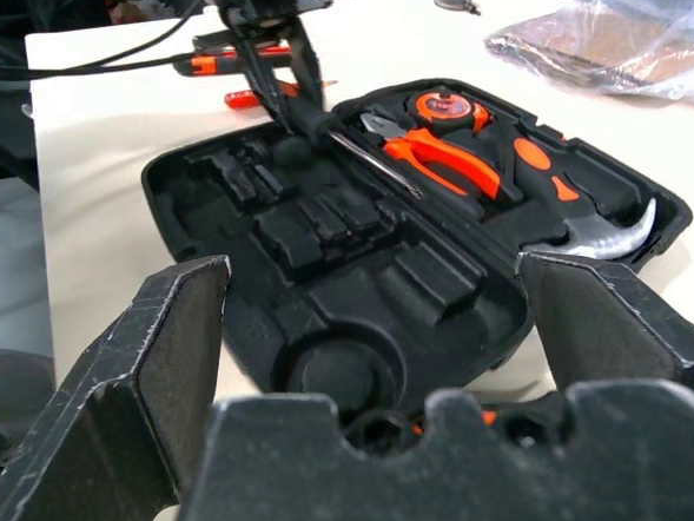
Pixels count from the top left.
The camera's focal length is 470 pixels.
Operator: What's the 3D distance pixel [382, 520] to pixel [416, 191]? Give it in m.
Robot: 0.266
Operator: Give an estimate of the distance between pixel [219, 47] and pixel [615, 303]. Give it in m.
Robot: 0.398
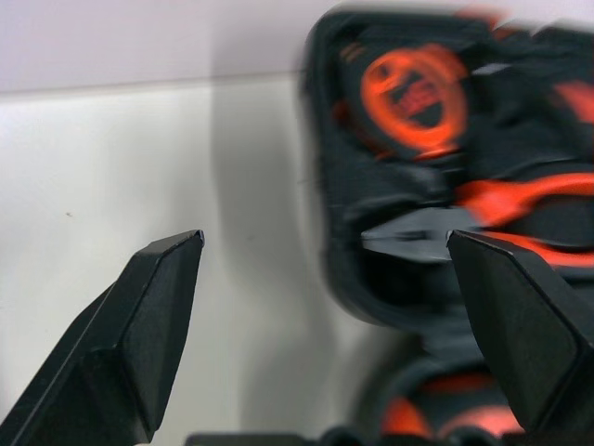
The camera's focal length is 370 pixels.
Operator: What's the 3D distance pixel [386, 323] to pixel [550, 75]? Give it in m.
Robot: 0.158
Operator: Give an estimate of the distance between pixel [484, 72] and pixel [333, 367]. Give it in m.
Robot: 0.154
